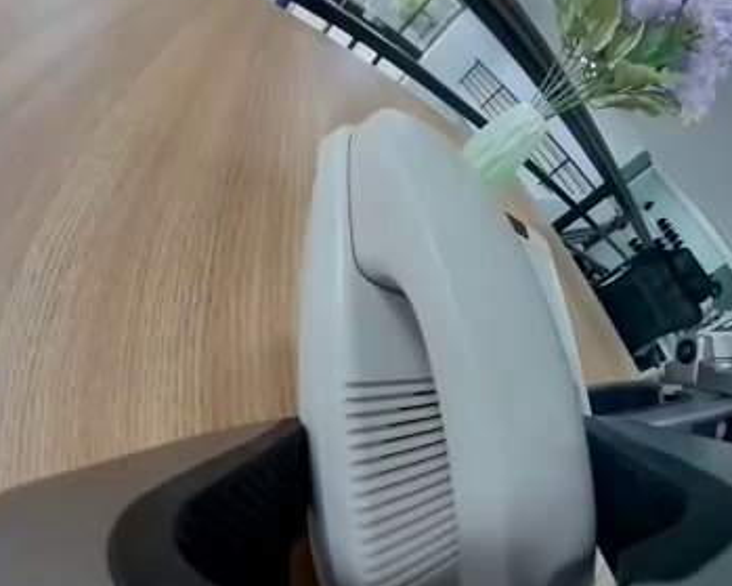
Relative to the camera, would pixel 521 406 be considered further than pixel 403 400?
No

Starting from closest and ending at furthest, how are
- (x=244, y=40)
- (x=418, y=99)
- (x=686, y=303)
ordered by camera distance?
(x=244, y=40) < (x=418, y=99) < (x=686, y=303)

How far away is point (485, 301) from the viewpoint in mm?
80

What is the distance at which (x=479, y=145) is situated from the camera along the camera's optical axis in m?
0.270

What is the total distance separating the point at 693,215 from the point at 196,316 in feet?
23.521

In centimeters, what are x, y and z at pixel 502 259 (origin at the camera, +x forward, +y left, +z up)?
(8.6, -4.0, 1.0)

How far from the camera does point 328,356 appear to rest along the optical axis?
0.100 meters

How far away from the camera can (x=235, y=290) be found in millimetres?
130

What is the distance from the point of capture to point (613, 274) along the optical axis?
1.563 metres

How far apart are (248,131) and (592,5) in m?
0.288

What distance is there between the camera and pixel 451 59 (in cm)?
481.4

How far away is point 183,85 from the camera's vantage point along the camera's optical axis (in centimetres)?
17.2

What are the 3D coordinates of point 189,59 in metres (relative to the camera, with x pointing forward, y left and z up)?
(0.188, 0.134, 0.159)

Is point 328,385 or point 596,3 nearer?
point 328,385

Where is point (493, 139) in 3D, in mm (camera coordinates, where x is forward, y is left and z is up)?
(260, -115, 145)

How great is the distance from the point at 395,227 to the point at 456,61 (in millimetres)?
6533

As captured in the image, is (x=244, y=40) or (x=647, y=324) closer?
(x=244, y=40)

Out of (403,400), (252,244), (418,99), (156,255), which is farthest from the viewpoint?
(418,99)

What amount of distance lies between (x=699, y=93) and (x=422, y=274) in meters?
0.281

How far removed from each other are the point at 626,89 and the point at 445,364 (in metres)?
0.262

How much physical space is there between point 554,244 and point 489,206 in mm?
542

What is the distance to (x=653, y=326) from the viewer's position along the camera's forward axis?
1.320 meters

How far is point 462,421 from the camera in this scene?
73mm
